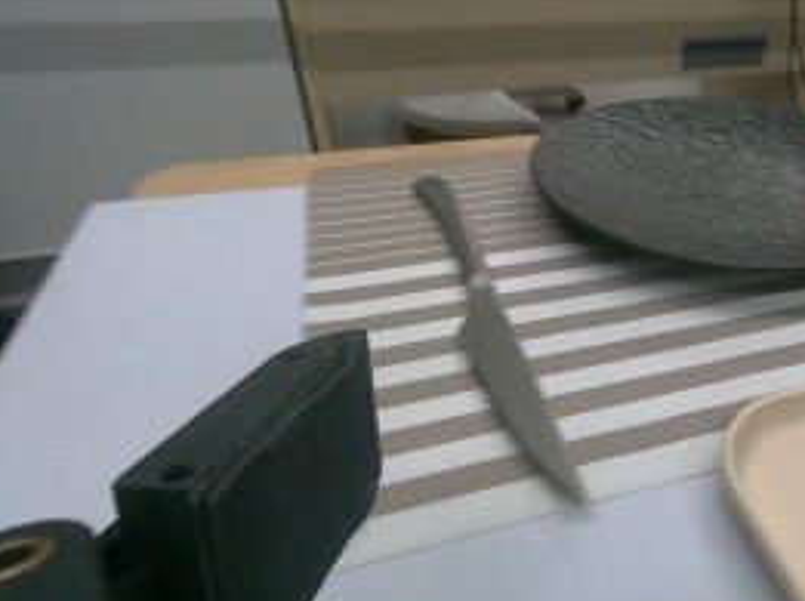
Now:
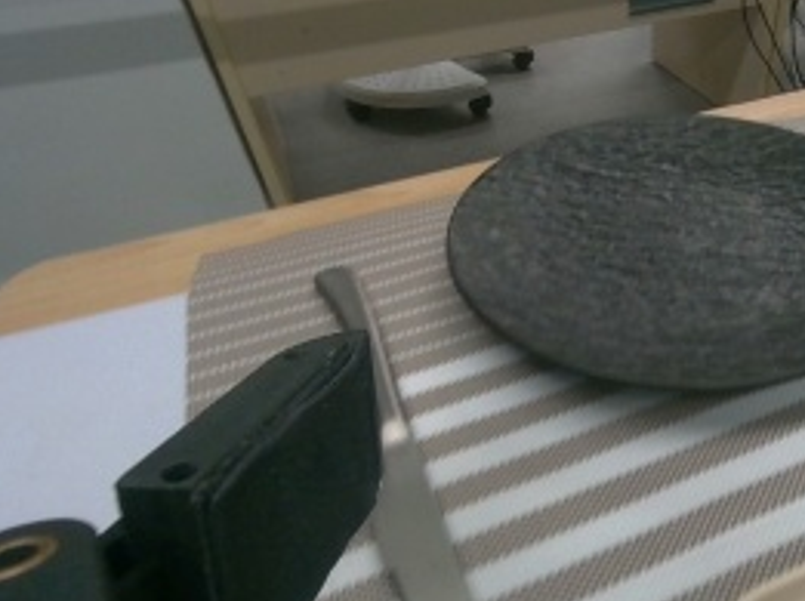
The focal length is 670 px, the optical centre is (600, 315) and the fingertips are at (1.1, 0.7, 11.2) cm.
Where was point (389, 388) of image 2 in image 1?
[475, 259]
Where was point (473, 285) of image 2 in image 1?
[552, 189]
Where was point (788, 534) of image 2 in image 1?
[799, 381]
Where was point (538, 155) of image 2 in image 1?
[608, 117]
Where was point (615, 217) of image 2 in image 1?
[671, 166]
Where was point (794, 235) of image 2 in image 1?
out of view
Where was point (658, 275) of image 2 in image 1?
[704, 205]
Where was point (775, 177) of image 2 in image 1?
out of view
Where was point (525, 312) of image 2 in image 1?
[595, 211]
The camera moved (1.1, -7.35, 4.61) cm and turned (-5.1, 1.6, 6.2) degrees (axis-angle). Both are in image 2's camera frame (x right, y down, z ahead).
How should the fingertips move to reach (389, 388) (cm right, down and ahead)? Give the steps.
Same point in image 1: (475, 259)
Lens distortion: small
With the camera's turn undone = (475, 259) rotated by (5.1, -1.6, -6.2) degrees = (445, 213)
Disparity in y = 213 - 388 = -175 px
Pixels from centre = 213 - 315 = -102 px
Depth = (focal length * move down - pixels from centre * move ahead) / disparity = (670 * (-7.35) - (-102) * 4.61) / (-175) = (-4924.5 - (-470.22)) / (-175) = -4454.28 / (-175) = 25.5 cm
Right of the camera = (x - centre x) * depth / focal length = (389 - 600) * 25.5 / 670 = -8.0 cm
Down from the camera = (y - centre y) * depth / focal length = (388 - 315) * 25.5 / 670 = 2.8 cm
From the fingertips = (right, down, depth) - fingertips = (-8.0, 2.8, 25.5) - (1.1, 0.7, 11.2) = (-9.1, 2.1, 14.3) cm
If I closed now, would that point be between the fingertips? no
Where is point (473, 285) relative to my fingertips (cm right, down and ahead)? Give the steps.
Same point in image 1: (552, 189)
Lens distortion: small
With the camera's turn undone = (552, 189) rotated by (5.1, -1.6, -6.2) degrees = (515, 133)
Disparity in y = 133 - 285 = -152 px
Pixels from centre = 133 - 315 = -182 px
Depth = (focal length * move down - pixels from centre * move ahead) / disparity = (670 * (-7.35) - (-182) * 4.61) / (-152) = (-4924.5 - (-839.02)) / (-152) = -4085.48 / (-152) = 26.9 cm
Right of the camera = (x - centre x) * depth / focal length = (473 - 600) * 26.9 / 670 = -5.1 cm
Down from the camera = (y - centre y) * depth / focal length = (285 - 315) * 26.9 / 670 = -1.2 cm
From the fingertips = (right, down, depth) - fingertips = (-5.1, -1.2, 26.9) - (1.1, 0.7, 11.2) = (-6.2, -1.9, 15.7) cm
If I closed now, would that point be between the fingertips? no
